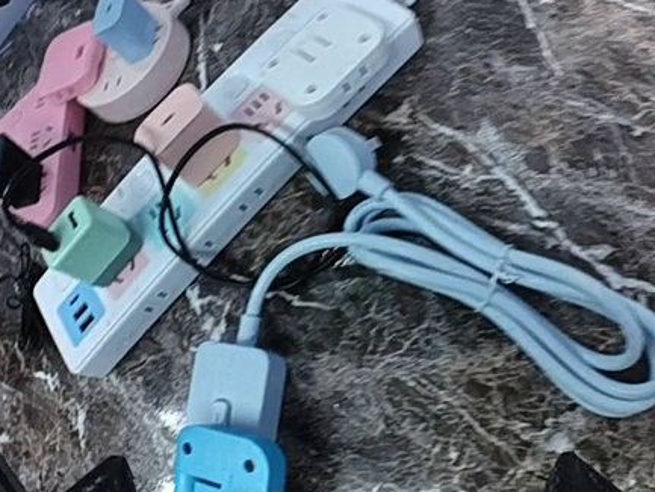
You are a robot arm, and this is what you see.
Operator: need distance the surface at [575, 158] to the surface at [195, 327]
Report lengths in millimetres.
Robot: 237 millimetres
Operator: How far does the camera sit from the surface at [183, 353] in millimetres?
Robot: 298 millimetres
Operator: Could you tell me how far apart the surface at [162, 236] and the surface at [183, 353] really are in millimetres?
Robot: 73 millimetres
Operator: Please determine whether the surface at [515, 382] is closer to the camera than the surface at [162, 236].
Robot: yes
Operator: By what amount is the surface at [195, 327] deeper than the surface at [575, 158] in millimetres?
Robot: 48 millimetres
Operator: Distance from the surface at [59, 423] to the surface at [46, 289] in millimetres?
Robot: 94 millimetres
